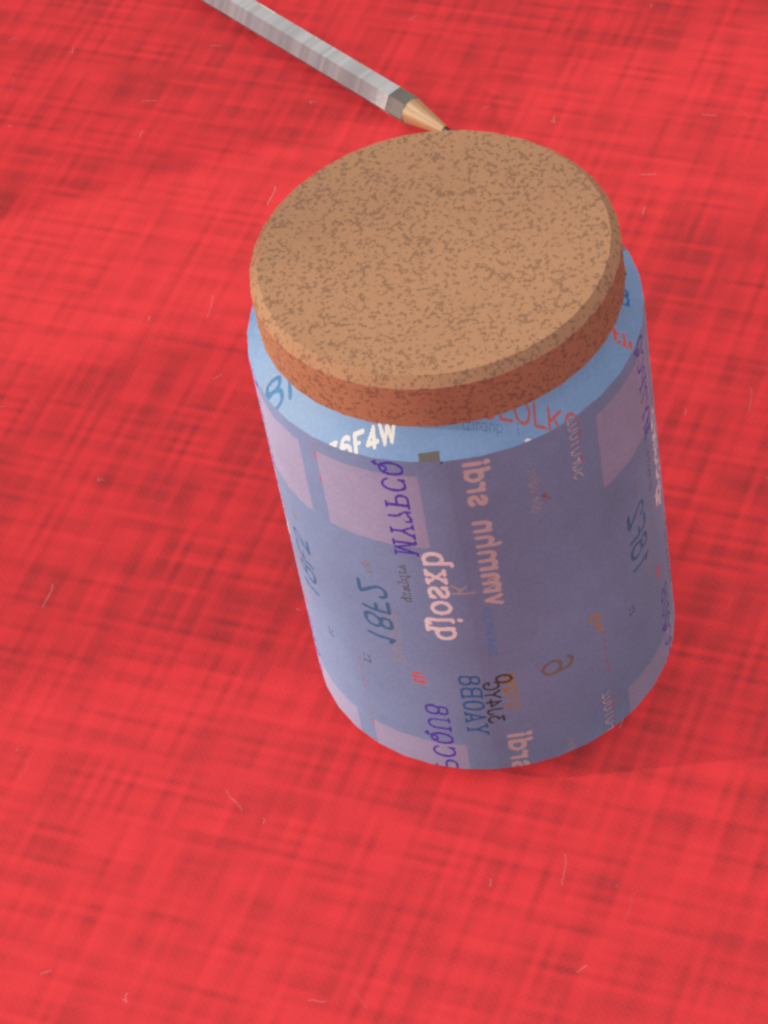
- foreground pick, point [618, 146] vs point [433, 470]: Point [433, 470].
- the jar at [465, 445] distance from viewpoint: 64cm.
- range the jar at [465, 445] to point [618, 146]: 25cm.
- camera-to-point [84, 197] distance: 88cm.
